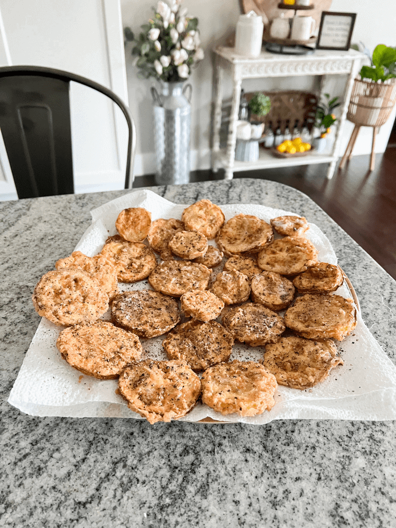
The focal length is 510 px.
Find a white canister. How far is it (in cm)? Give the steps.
Location: (249, 35)
Opposite edges: (247, 56), (251, 11)
Size in pixels = √((251 - 247)² + (56 - 11)²) = 45 px
True size ≈ 23.1 cm
Depth = focal length · true size / size in pixels = 510 · 23.1 / 45 = 261.8 cm
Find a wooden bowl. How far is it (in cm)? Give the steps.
Location: (289, 154)
Opposite edges: (271, 153), (314, 149)
Size in pixels = √((314 - 271)² + (153 - 149)²) = 43 px
True size ≈ 26.6 cm
Depth = focal length · true size / size in pixels = 510 · 26.6 / 43 = 315.5 cm
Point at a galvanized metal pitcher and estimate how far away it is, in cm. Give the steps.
Location: (172, 132)
Opposite edges: (172, 83), (172, 183)
Size in pixels = 183 - 83 = 100 px
True size ≈ 56.0 cm
Depth = focal length · true size / size in pixels = 510 · 56.0 / 100 = 285.6 cm
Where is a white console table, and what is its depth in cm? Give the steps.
Location: (276, 69)
Opposite edges: (213, 144), (353, 49)
Size in pixels = √((353 - 213)² + (144 - 49)²) = 169 px
True size ≈ 92.3 cm
Depth = focal length · true size / size in pixels = 510 · 92.3 / 169 = 278.5 cm
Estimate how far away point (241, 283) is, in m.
1.399
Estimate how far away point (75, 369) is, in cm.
124.8
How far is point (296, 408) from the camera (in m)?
1.207
